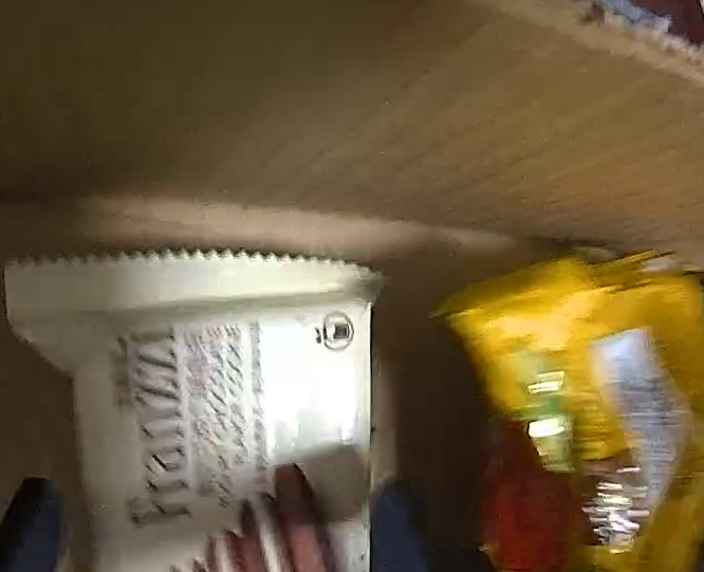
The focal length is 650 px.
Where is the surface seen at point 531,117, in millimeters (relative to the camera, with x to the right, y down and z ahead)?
(25, -22, 84)

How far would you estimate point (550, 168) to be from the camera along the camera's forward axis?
10.5 centimetres

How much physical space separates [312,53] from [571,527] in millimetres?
98

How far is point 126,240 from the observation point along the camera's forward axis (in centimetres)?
13.5

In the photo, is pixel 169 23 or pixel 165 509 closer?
pixel 169 23

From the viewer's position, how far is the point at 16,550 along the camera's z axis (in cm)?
8.0

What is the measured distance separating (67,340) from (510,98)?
7.8cm

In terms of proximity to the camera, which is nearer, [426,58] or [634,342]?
[426,58]

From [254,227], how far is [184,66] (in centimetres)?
7.6

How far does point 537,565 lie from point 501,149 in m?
0.079

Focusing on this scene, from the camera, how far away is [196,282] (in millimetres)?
114

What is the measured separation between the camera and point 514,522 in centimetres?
12.3

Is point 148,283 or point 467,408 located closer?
point 148,283

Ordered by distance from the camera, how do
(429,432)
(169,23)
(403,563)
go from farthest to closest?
(429,432), (403,563), (169,23)

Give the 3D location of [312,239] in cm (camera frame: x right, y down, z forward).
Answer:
(-0.9, -1.1, 15.0)

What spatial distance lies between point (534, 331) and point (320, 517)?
0.054 m

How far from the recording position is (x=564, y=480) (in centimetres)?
11.8

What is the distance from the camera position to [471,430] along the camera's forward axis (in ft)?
0.543

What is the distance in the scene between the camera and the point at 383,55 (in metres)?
0.068

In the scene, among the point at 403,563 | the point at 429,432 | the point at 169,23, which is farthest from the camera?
the point at 429,432

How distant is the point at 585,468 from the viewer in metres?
0.116

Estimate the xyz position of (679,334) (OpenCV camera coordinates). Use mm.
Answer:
(67, 9, 121)

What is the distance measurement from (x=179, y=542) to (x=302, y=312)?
0.048 metres
